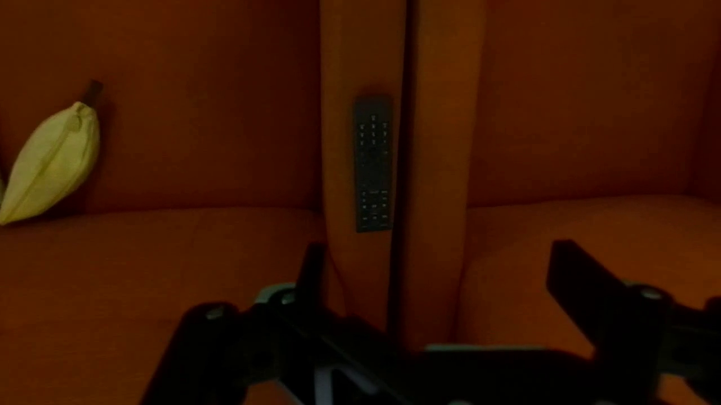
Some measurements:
the remote real width = 5 cm
longest side of the remote = 18 cm
lens-to-remote distance = 50 cm
